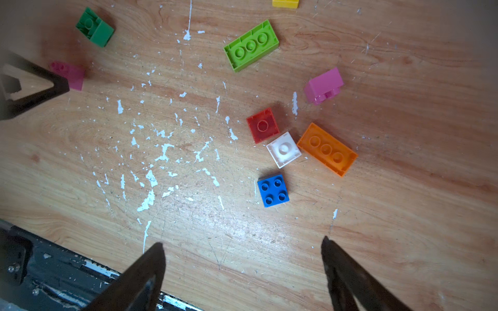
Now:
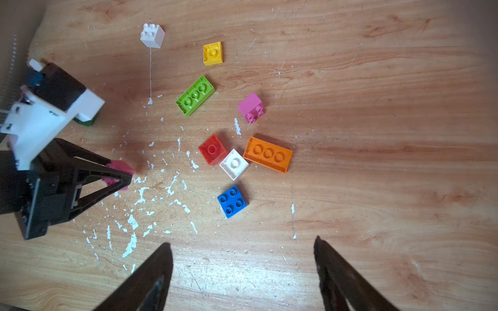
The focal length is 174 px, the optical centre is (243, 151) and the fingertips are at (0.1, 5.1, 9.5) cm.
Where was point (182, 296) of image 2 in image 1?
[198, 262]
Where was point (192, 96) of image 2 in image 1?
[247, 47]
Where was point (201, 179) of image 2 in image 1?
[238, 153]
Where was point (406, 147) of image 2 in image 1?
[485, 186]
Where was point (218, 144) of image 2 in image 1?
[271, 122]
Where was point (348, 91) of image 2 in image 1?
[446, 100]
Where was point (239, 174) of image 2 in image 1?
[287, 162]
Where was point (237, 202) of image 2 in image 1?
[280, 194]
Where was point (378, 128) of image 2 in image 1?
[463, 156]
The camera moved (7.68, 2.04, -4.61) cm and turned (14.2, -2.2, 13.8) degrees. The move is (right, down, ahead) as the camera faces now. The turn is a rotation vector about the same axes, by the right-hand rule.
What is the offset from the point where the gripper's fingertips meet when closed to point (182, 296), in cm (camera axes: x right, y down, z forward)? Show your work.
Same point in image 1: (198, 262)
Lens distortion: small
Corrected for the turn = (198, 262) rotated by (-14.2, 2.2, -13.8) degrees = (235, 344)
Parallax in x = 235 - 182 = 53 px
Pixels from centre = 235 - 243 = -8 px
Depth = (focal length × move right - pixels from centre × move ahead) / parallax = (174 × 7.68 - (-8) × (-4.61)) / 53 = (1336.32 - 36.88) / 53 = 1299.44 / 53 = 24.5 cm
Right of the camera ≈ -8.6 cm
Down from the camera ≈ 19.0 cm
Offset = (right, down, depth) - fingertips = (-8.6, 19.0, 24.5) - (0.1, 5.1, 9.5) = (-8.7, 13.9, 15.0) cm
Between the fingers? no
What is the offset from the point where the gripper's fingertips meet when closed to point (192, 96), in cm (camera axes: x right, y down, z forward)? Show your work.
Same point in image 1: (247, 47)
Lens distortion: small
Corrected for the turn = (247, 47) rotated by (-14.2, 2.2, -13.8) degrees = (235, 100)
Parallax in x = 235 - 192 = 43 px
Pixels from centre = 235 - 243 = -8 px
Depth = (focal length × move right - pixels from centre × move ahead) / parallax = (174 × 7.68 - (-8) × (-4.61)) / 43 = (1336.32 - 36.88) / 43 = 1299.44 / 43 = 30.2 cm
Right of the camera ≈ -8.8 cm
Down from the camera ≈ -8.8 cm
Offset = (right, down, depth) - fingertips = (-8.8, -8.8, 30.2) - (0.1, 5.1, 9.5) = (-8.9, -13.9, 20.7) cm
Between the fingers? no
